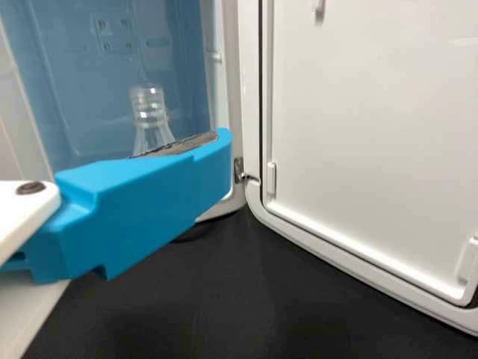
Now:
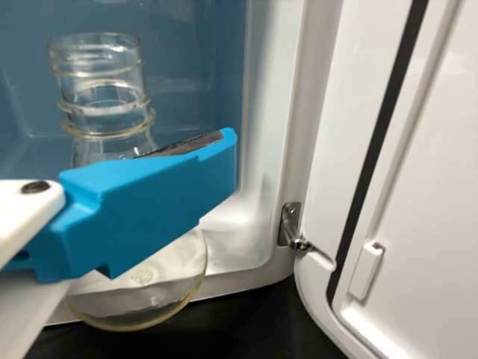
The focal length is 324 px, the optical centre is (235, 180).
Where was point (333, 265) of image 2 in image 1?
[259, 182]
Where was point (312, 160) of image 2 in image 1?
[242, 132]
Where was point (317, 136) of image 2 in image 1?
[241, 120]
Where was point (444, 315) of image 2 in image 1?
[299, 185]
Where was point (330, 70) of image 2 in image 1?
[240, 91]
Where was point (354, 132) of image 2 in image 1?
[253, 114]
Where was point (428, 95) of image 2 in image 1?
[272, 95]
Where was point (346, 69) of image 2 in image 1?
[245, 89]
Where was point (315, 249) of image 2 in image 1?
[251, 178]
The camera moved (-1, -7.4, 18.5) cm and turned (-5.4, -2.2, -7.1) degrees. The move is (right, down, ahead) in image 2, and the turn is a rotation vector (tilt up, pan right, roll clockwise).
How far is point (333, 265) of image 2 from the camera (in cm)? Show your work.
Same point in image 1: (259, 182)
Lens distortion: small
Without the rotation = (259, 182) rotated by (5.4, 2.2, 7.1) degrees = (273, 155)
Parallax in y = 155 - 265 = -110 px
Pixels from centre = 155 - 180 = -25 px
Depth = (focal length × move down - pixels from centre × move ahead) / parallax = (324 × (-7.4) - (-25) × 18.5) / (-110) = (-2397.6 - (-462.5)) / (-110) = -1935.1 / (-110) = 17.6 cm
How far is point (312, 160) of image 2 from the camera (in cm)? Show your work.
Same point in image 1: (242, 132)
Lens distortion: small
Without the rotation = (242, 132) rotated by (5.4, 2.2, 7.1) degrees = (263, 102)
Parallax in y = 102 - 160 = -58 px
Pixels from centre = 102 - 180 = -78 px
Depth = (focal length × move down - pixels from centre × move ahead) / parallax = (324 × (-7.4) - (-78) × 18.5) / (-58) = (-2397.6 - (-1443)) / (-58) = -954.6 / (-58) = 16.5 cm
